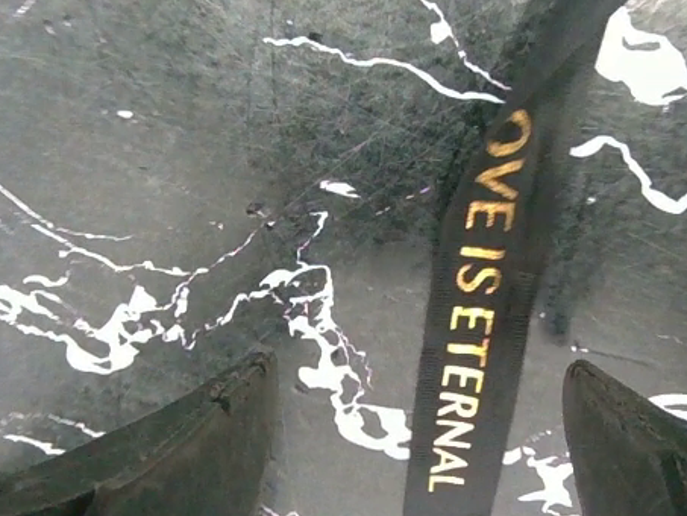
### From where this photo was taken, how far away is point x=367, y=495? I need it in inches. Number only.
7.2

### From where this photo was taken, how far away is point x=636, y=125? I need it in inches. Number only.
4.9

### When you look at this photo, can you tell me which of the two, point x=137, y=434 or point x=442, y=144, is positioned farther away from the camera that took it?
point x=442, y=144

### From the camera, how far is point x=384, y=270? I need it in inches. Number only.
5.8

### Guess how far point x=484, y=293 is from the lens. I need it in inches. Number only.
5.8

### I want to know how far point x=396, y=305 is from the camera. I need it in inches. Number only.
5.9

